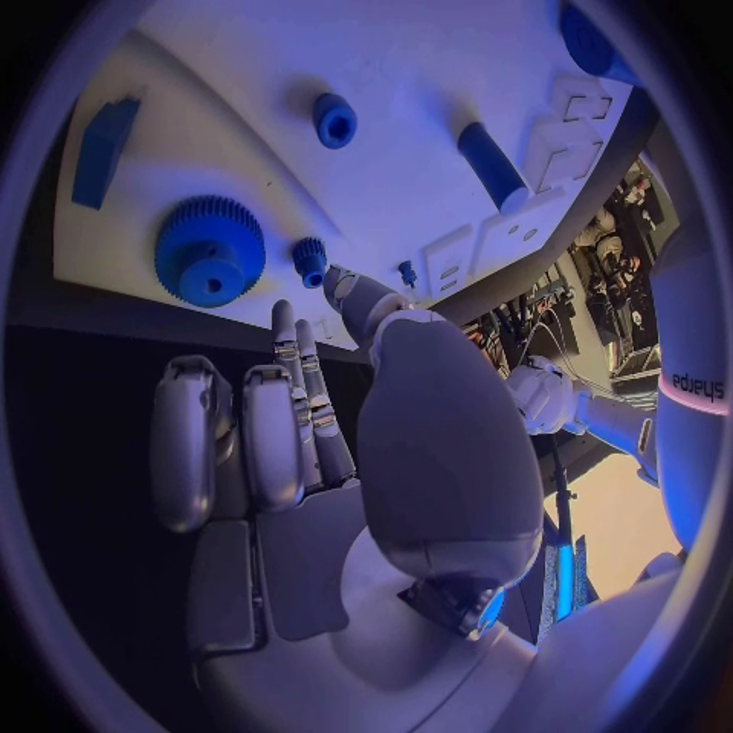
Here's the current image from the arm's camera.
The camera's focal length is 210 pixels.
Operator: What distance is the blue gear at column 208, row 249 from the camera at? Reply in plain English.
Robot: In this image, the depth of the blue gear at column 208, row 249 is roughly 74 mm.
